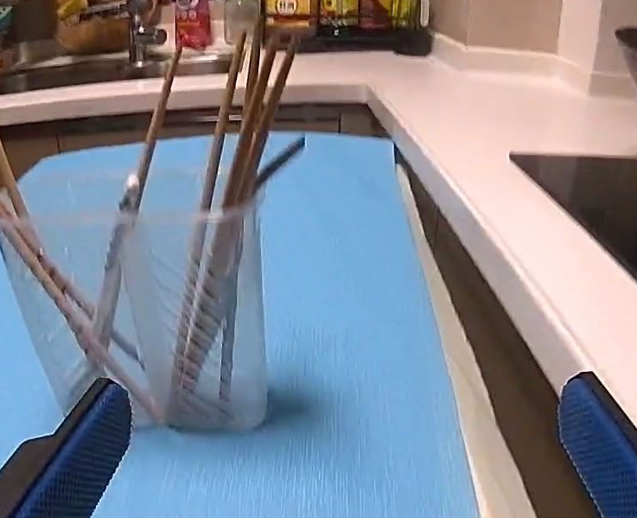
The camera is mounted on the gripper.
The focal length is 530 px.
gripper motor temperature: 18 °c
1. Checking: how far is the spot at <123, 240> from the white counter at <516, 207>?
~0.362 m
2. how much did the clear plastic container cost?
i can't tell what it cost just from the photo.
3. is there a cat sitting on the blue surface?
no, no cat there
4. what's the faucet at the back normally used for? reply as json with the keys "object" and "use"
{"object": "faucet", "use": "running water into the sink"}
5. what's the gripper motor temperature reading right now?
the gripper motor is reading 18 °c.
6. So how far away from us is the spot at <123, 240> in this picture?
~0.251 m
